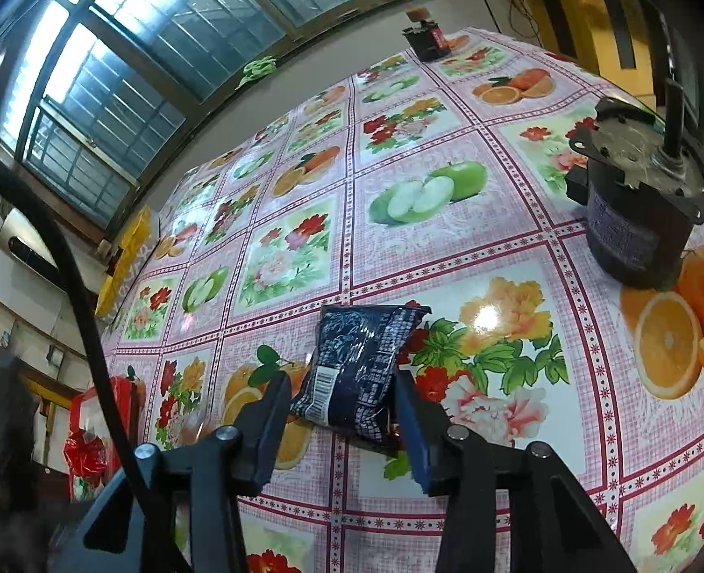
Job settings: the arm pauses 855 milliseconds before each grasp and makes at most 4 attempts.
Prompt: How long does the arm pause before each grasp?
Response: 855 milliseconds.

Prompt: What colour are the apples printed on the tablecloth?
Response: Green.

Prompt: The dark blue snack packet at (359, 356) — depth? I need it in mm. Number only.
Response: 124

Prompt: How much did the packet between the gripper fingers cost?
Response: I can't tell its price from the photo.

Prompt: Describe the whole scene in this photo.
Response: A two-fingered gripper reaches over a table covered with a glossy cloth printed with fruit and flowers, with a small dark packet between its fingers. A black cylindrical device stands on the right, and a small dark jar sits near the far end of the table. Windows with bars are visible in the background at the upper left.

